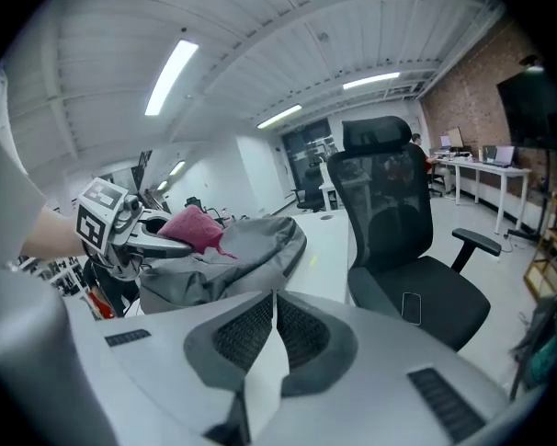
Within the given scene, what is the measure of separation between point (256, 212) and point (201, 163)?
8.319 feet

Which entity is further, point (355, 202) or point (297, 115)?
point (297, 115)

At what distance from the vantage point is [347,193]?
52.9 centimetres

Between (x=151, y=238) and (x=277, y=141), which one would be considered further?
(x=277, y=141)

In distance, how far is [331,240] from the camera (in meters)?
0.396

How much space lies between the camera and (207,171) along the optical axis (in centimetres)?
390.5

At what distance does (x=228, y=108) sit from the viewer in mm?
2436

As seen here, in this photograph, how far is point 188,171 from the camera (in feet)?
14.246

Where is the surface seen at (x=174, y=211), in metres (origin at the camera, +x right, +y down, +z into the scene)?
(-4.938, -0.574, 5.636)

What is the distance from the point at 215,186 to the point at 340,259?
436.6 cm

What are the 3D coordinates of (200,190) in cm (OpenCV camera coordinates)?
(-270.1, -112.6, 438.9)

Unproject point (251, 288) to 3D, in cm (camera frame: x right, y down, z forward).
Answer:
(-4.2, 10.1, 20.0)

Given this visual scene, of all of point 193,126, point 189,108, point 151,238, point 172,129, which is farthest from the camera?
point 193,126

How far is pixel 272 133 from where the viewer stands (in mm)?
4441

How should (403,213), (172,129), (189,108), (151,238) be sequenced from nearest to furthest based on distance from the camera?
(151,238), (403,213), (189,108), (172,129)

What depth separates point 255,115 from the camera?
124.83 inches

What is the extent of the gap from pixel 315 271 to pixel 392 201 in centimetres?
49.7

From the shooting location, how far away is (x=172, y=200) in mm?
5482

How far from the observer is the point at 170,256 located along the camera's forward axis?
180 millimetres

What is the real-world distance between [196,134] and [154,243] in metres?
4.192

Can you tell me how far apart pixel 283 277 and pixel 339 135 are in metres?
5.080

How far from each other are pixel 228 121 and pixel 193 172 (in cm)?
229.1

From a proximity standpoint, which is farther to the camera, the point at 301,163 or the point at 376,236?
the point at 301,163
